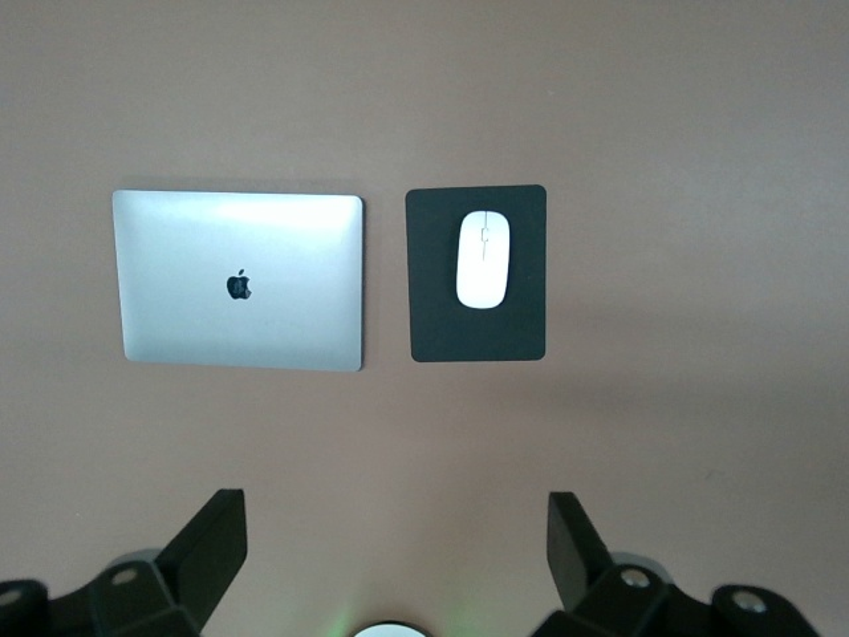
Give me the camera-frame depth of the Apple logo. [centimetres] 62.1
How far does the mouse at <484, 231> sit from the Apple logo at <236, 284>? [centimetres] 30.4
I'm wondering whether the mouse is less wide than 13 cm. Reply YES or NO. YES
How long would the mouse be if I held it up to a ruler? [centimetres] 11.3
